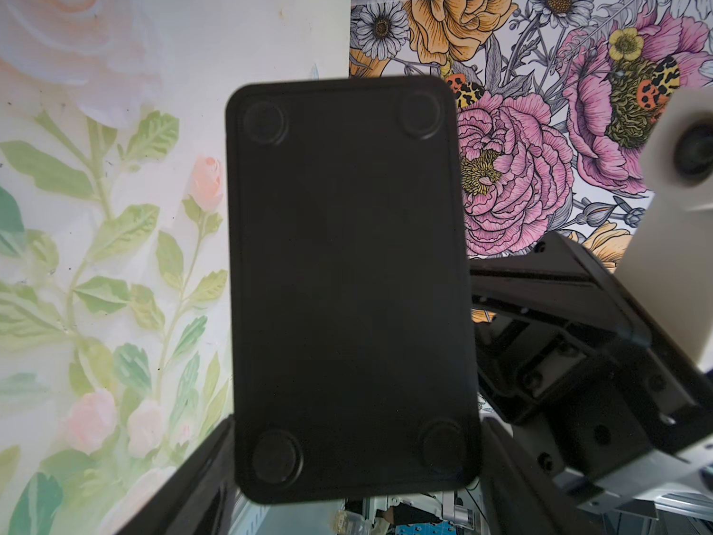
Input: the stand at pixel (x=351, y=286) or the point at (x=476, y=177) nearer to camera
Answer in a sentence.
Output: Of the two, the stand at pixel (x=351, y=286) and the point at (x=476, y=177), the one nearest the camera is the stand at pixel (x=351, y=286).
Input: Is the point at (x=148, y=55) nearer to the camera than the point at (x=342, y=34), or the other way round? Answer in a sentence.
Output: Out of the point at (x=342, y=34) and the point at (x=148, y=55), closest to the camera is the point at (x=148, y=55).
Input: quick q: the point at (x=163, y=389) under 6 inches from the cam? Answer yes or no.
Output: no
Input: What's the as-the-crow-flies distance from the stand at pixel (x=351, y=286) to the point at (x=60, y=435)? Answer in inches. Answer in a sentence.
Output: Measured point to point, the stand at pixel (x=351, y=286) and the point at (x=60, y=435) are 9.0 inches apart.
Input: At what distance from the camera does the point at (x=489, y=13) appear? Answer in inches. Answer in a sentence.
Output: The range from the camera to the point at (x=489, y=13) is 26.1 inches.
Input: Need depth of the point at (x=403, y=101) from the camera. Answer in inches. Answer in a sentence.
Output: Seen from the camera, the point at (x=403, y=101) lies at a depth of 3.6 inches.
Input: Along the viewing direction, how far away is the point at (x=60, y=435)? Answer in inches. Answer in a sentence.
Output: The point at (x=60, y=435) lies at roughly 7.9 inches from the camera.
